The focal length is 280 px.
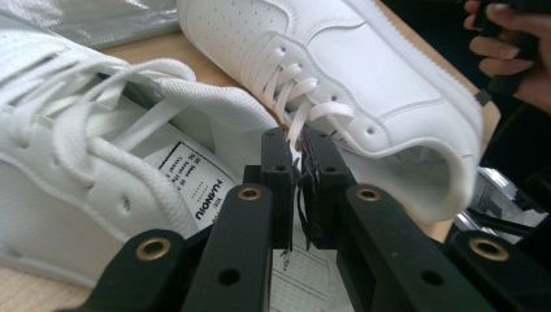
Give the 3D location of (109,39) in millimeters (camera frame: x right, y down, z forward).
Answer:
(-130, -92, 221)

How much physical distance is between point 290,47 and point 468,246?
0.162m

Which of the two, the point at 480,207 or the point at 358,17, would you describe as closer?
the point at 358,17

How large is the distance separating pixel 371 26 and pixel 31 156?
0.664ft

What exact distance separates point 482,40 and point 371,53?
18.4cm

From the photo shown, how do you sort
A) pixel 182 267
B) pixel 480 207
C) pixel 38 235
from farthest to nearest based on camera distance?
1. pixel 480 207
2. pixel 38 235
3. pixel 182 267

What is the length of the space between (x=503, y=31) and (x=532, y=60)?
1.49 inches

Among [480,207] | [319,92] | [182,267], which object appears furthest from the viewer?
[480,207]

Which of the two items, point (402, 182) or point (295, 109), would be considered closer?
point (295, 109)

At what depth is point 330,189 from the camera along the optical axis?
0.276ft

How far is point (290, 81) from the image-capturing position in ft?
0.649

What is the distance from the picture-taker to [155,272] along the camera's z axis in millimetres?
54

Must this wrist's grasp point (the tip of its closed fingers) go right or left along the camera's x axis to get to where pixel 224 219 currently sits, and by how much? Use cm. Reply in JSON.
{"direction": "left", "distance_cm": 2.3}

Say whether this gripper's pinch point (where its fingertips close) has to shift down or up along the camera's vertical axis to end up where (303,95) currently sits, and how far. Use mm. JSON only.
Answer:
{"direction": "up", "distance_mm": 48}

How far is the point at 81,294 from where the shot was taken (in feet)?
0.454

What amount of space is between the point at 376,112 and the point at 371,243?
13.5 cm

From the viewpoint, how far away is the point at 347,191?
78 millimetres

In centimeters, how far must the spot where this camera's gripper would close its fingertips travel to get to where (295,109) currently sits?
10.6

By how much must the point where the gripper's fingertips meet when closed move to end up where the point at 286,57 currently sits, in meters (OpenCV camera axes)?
(-0.002, -0.073, 0.080)

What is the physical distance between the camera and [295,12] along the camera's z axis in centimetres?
18.5

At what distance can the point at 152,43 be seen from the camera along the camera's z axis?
0.240 metres

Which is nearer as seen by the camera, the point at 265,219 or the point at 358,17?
the point at 265,219

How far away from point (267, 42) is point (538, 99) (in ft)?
0.904

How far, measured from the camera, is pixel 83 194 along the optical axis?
0.360 feet

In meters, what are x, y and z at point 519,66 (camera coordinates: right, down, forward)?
(0.236, -0.085, 0.269)

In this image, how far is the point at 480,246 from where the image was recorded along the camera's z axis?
6.1cm

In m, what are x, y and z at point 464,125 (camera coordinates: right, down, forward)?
(0.140, -0.022, 0.206)
